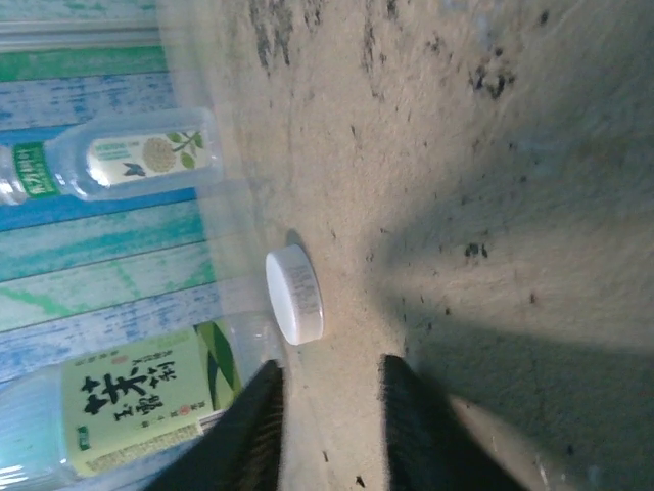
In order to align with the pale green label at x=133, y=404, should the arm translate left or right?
Left

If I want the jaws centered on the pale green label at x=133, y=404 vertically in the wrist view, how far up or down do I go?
Down by 9.7 cm

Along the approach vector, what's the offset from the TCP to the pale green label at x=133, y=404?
~7.3 cm

